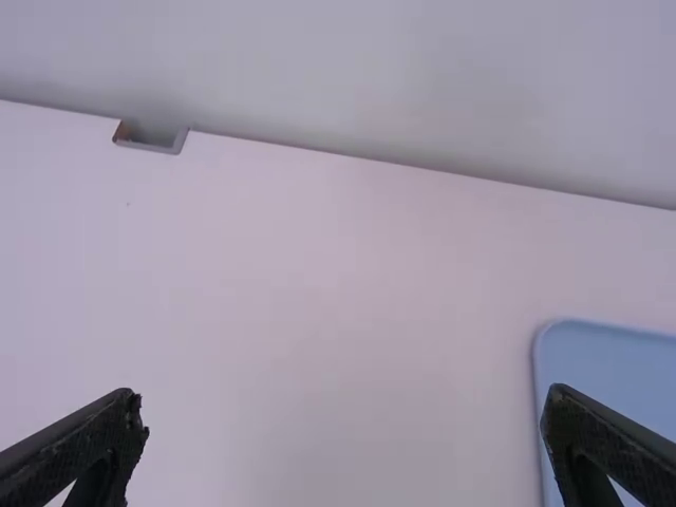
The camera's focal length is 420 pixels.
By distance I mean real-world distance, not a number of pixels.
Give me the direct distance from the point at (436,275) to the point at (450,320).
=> Estimated: 4.1 centimetres.
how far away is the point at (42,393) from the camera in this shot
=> Approximately 28.5 centimetres.
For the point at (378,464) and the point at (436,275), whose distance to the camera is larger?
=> The point at (436,275).
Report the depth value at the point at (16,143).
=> That's 37.4 centimetres.
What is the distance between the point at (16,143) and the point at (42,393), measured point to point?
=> I get 23.5 centimetres.
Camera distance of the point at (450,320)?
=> About 34.1 centimetres.
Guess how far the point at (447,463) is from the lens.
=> Estimated at 29.3 centimetres.
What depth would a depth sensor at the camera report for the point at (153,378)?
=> It's 29.7 centimetres away.
